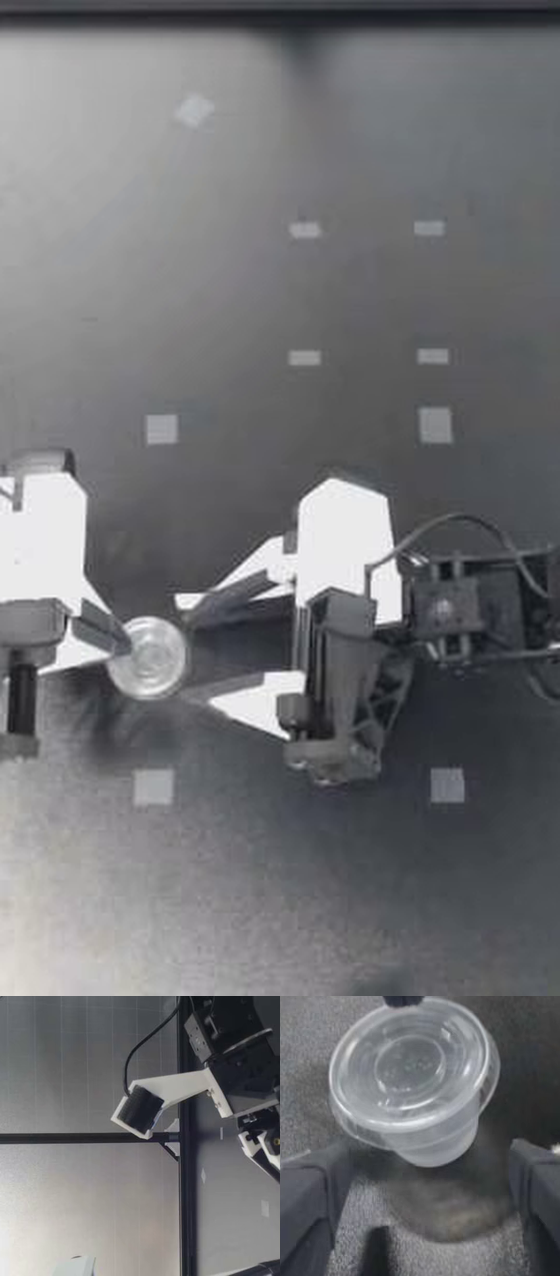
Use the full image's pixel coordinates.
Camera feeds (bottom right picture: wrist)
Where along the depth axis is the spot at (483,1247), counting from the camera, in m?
about 0.16 m
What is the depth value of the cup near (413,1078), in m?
about 0.14 m
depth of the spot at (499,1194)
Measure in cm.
about 16 cm
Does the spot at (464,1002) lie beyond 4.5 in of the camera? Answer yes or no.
yes
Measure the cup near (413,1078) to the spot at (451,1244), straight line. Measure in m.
about 0.05 m
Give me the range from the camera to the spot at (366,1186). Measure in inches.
about 7 in
